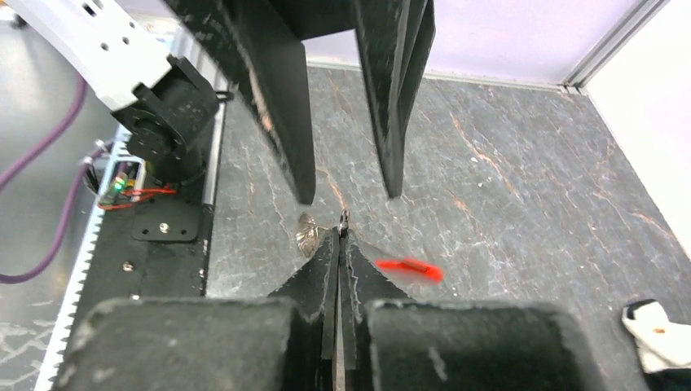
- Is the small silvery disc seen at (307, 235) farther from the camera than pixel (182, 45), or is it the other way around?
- Pixel (182, 45)
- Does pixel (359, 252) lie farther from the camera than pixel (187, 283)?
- Nope
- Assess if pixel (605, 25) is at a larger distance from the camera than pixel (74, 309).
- Yep
